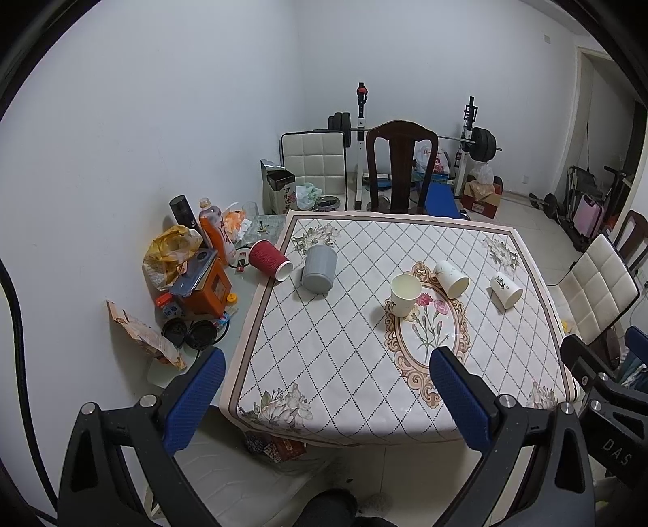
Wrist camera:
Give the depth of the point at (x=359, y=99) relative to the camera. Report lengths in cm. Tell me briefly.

It's 167.6 cm away.

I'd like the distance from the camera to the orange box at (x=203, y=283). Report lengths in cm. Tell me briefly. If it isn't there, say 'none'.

52.8 cm, roughly.

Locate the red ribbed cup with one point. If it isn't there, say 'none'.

(x=268, y=259)

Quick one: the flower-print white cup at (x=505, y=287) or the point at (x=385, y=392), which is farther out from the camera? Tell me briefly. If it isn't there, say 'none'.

The more distant is the flower-print white cup at (x=505, y=287).

